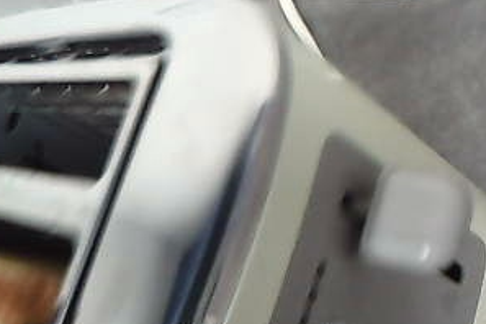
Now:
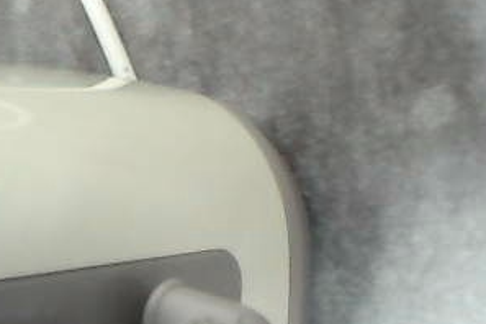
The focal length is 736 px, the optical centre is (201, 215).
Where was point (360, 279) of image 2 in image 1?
out of view
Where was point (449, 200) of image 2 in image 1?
out of view
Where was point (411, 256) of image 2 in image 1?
out of view
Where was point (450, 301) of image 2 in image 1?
out of view
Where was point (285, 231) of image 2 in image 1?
out of view
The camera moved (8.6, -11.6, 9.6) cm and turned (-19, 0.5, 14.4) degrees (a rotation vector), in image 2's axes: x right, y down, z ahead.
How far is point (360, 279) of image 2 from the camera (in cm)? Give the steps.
Same point in image 1: out of view, so can't triangulate
Depth by eye ≈ 19.9 cm
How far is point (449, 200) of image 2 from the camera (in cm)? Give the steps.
Same point in image 1: out of view, so can't triangulate
Depth by eye ≈ 18.0 cm
